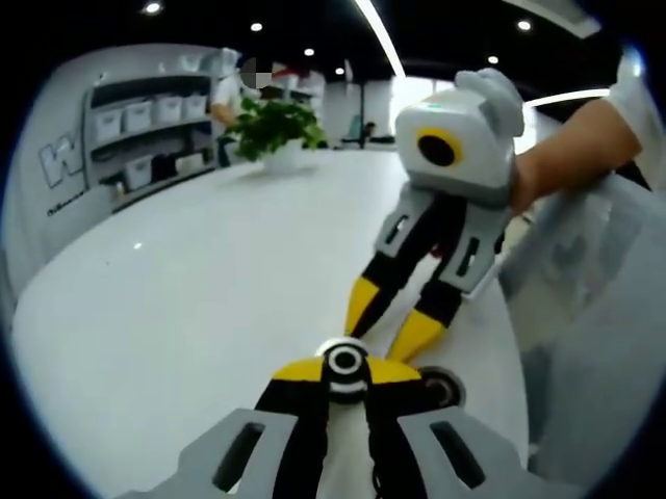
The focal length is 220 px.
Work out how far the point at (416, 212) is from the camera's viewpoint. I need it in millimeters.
About 150 millimeters.
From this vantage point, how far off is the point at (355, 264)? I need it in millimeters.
250 millimeters from the camera.
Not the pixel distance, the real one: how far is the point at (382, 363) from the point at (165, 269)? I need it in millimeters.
About 294 millimeters, straight-line.
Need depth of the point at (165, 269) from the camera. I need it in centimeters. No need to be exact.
Its depth is about 23 centimeters.
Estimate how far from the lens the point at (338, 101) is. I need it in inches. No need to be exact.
The camera is 163 inches from the point at (338, 101).
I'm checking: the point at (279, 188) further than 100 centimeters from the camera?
No.
